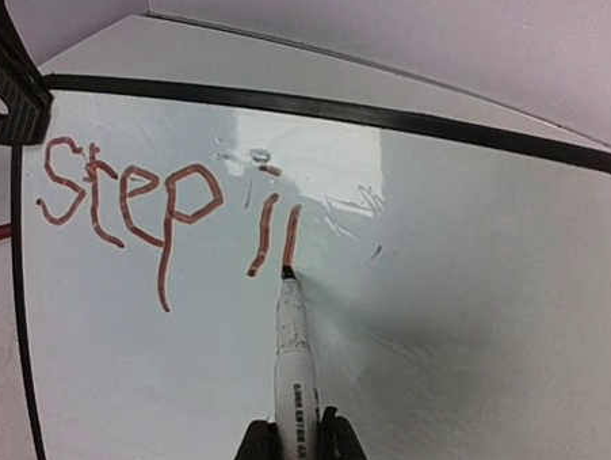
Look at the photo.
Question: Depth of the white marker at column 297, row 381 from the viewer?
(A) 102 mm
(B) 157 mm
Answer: (A)

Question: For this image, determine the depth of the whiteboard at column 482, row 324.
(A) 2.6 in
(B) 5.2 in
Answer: (B)

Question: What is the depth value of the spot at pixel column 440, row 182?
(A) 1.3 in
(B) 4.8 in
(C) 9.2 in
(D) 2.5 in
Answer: (B)

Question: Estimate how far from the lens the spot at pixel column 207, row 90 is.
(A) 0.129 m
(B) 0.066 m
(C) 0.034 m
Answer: (A)

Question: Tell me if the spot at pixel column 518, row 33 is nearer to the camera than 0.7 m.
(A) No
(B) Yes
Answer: (B)

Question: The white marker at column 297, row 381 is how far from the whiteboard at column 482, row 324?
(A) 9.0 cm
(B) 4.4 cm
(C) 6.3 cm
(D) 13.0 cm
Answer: (C)

